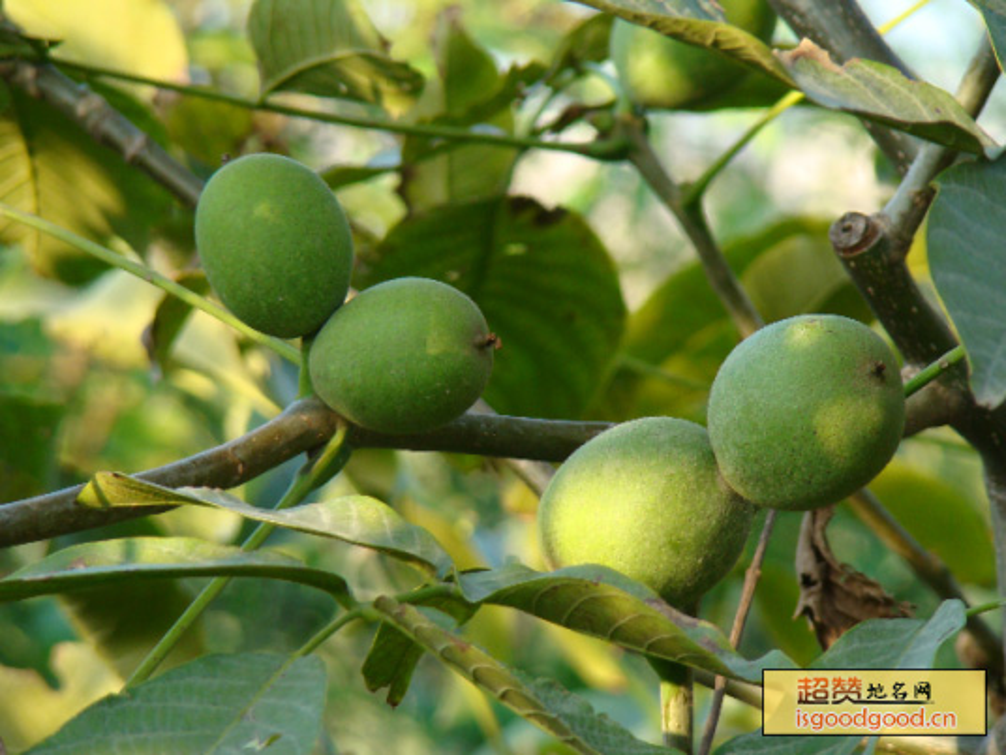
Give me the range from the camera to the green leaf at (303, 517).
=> About 35.4 cm from the camera.
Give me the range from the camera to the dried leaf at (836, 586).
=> About 47.4 cm from the camera.
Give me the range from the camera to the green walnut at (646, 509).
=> About 37.7 cm from the camera.
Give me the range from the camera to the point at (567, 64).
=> About 56.7 cm from the camera.
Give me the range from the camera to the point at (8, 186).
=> About 55.8 cm from the camera.
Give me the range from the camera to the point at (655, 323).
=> About 63.7 cm from the camera.
